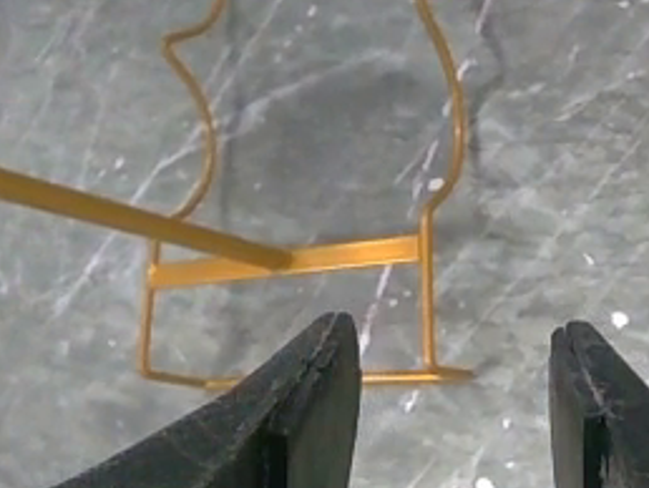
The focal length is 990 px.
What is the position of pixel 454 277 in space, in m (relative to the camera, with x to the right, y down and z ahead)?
(0.061, 0.016, 0.459)

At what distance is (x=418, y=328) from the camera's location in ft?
1.524

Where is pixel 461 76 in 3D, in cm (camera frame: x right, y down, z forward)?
(6.7, -8.2, 47.7)

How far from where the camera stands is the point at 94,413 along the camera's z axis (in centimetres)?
56.4

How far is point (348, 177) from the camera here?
1.649 ft

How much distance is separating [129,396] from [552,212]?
0.828ft

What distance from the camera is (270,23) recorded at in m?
0.548

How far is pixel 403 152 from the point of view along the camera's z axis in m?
0.487

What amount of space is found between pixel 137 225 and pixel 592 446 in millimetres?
297

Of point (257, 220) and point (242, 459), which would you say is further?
point (257, 220)

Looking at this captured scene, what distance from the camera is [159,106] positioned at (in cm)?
58.0

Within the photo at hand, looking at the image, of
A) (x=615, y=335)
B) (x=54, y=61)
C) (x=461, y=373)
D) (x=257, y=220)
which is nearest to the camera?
(x=615, y=335)

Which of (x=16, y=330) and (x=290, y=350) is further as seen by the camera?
(x=16, y=330)

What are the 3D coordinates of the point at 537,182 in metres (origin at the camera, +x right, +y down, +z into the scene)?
(0.098, -0.028, 0.445)

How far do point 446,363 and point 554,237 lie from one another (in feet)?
0.251

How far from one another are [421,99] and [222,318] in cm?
15.3

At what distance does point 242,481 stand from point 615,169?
1.199ft

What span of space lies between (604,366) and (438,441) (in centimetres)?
34.3

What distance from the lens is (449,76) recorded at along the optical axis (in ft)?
1.572

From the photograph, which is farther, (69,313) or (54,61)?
(54,61)

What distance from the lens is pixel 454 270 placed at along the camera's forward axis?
1.510 feet

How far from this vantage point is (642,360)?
0.404 m

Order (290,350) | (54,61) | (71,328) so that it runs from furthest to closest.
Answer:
(54,61), (71,328), (290,350)
